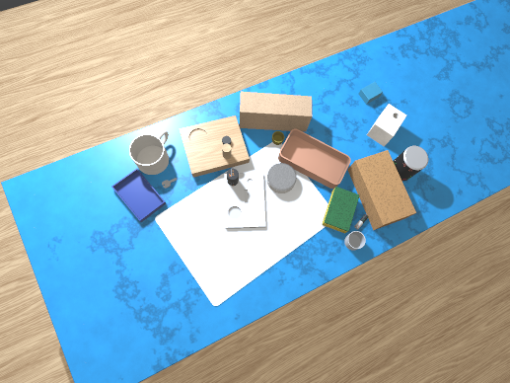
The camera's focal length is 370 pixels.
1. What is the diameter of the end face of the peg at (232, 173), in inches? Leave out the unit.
1.3
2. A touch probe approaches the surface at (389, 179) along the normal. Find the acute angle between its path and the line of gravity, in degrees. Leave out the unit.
0
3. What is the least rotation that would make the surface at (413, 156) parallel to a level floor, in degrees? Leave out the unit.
0
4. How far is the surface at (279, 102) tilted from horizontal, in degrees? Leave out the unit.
0
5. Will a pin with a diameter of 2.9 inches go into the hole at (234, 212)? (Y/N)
N.
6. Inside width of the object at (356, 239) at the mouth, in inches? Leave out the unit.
1.9
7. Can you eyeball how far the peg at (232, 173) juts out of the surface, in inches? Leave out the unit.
2.3
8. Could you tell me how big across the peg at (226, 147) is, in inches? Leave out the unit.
1.0
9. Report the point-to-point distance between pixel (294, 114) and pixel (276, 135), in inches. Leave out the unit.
4.2
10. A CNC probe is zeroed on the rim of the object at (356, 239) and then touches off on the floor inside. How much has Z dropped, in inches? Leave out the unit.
1.4
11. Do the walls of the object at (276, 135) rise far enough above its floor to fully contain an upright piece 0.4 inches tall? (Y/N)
Y.
